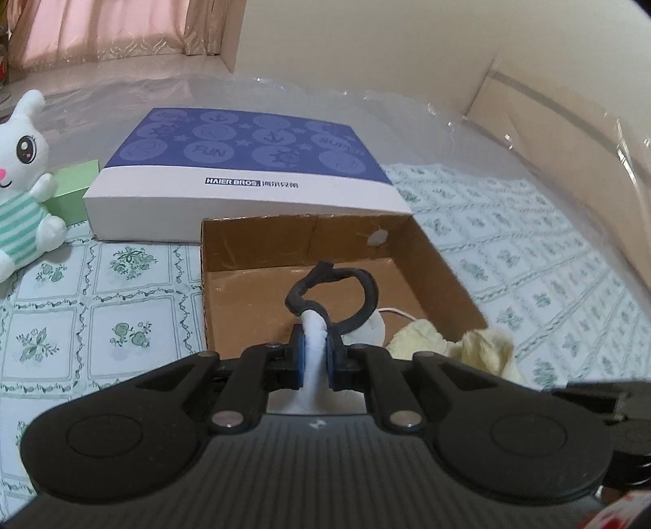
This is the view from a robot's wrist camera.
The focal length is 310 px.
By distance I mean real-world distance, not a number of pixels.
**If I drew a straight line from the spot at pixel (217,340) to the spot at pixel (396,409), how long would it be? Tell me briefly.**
Roughly 19.8 cm in a straight line.

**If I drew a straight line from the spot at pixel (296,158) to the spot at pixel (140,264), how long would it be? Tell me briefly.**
Roughly 21.8 cm in a straight line.

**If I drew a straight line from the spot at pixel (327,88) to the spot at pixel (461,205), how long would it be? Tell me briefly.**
Roughly 71.1 cm in a straight line.

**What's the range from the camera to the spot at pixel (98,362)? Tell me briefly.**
I'd estimate 18.5 cm.

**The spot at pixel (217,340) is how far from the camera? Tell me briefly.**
It's 23.0 cm away.

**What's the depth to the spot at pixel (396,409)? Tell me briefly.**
That's 6.2 cm.

